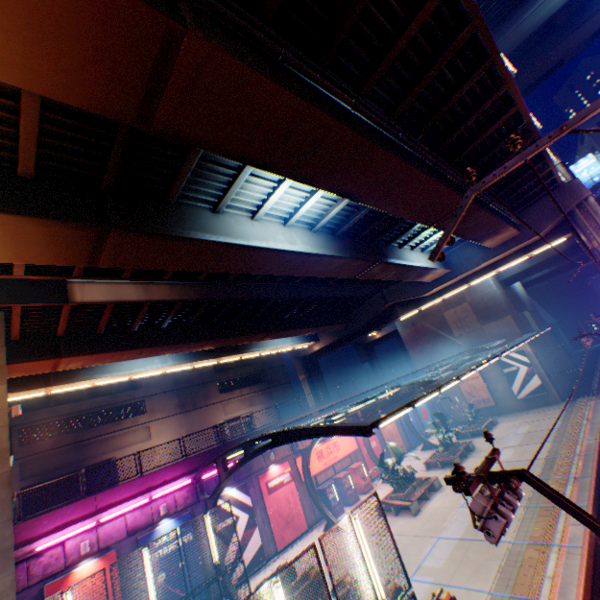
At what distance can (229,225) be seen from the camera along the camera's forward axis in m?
11.5

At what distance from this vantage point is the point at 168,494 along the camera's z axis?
54.0ft

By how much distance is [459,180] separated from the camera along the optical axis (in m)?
13.7

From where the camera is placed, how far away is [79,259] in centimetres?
920

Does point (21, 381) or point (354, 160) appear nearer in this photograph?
point (354, 160)

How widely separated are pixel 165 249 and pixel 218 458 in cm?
1080

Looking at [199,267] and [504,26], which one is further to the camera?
[504,26]

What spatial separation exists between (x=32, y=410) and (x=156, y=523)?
2475 cm

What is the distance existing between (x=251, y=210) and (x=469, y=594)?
16.0 meters

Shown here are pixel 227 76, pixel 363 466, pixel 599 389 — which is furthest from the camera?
pixel 599 389

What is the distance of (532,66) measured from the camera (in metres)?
30.7

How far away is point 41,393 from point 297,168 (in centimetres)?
2192

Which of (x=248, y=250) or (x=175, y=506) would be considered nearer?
(x=248, y=250)

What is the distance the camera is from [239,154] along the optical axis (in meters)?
7.65

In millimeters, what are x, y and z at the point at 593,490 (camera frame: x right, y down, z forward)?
(13492, 8719, 14226)

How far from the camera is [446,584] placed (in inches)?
453

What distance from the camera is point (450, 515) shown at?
53.2 feet

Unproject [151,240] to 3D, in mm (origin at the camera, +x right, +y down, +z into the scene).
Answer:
(-4637, -1863, 9525)

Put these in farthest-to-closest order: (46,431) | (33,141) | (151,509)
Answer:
1. (46,431)
2. (151,509)
3. (33,141)

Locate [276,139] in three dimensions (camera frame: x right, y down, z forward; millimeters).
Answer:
(-600, -3990, 7626)

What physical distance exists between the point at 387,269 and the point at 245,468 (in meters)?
15.9

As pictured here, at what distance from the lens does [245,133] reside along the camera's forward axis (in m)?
7.17

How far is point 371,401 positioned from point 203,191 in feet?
36.5
